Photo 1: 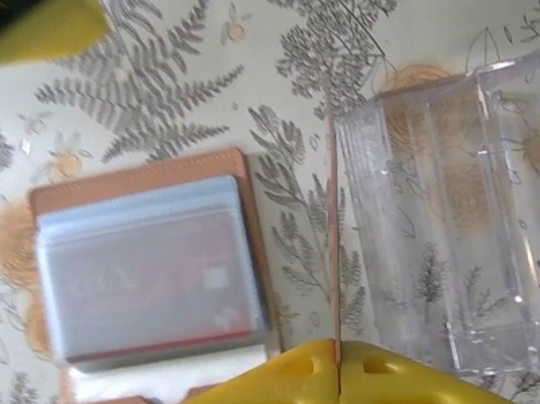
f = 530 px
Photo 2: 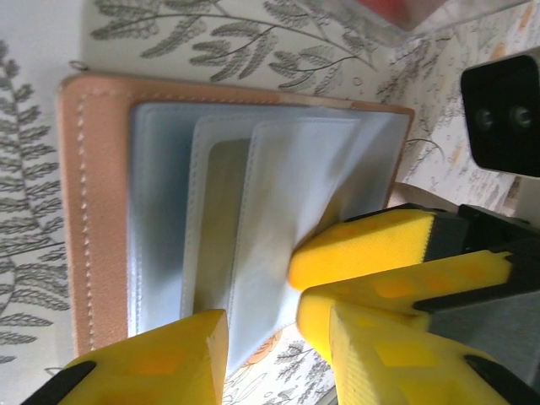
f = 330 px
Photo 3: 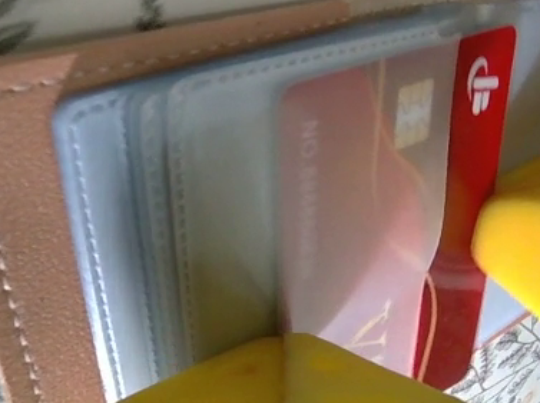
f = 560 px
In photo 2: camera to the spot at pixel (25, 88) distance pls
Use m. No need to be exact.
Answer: 0.06
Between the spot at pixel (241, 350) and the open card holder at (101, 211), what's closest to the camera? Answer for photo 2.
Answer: open card holder at (101, 211)
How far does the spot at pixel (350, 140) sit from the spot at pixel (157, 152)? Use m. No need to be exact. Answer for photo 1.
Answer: 0.09
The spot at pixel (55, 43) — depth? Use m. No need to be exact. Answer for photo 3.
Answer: 0.06
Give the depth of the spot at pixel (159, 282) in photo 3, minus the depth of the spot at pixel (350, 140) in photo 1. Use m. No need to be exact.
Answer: -0.15
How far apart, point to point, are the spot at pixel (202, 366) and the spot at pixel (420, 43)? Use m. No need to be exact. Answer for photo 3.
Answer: 0.06
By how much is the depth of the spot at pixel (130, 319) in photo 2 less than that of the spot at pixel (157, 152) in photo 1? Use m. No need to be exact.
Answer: 0.16
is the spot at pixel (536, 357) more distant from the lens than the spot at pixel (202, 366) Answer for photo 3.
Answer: yes
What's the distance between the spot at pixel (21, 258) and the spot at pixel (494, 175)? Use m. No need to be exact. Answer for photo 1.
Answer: 0.22
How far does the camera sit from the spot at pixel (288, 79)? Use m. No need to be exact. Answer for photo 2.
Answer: 0.11
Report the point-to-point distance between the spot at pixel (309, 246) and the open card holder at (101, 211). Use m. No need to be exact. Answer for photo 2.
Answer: 0.08
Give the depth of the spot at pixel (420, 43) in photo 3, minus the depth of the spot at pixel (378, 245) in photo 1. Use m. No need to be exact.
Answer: -0.14
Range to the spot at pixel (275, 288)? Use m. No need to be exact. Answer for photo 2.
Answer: 0.14
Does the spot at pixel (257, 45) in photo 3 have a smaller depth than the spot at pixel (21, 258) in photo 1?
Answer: yes
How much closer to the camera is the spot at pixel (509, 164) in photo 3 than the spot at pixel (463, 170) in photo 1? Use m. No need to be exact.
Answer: 0.09
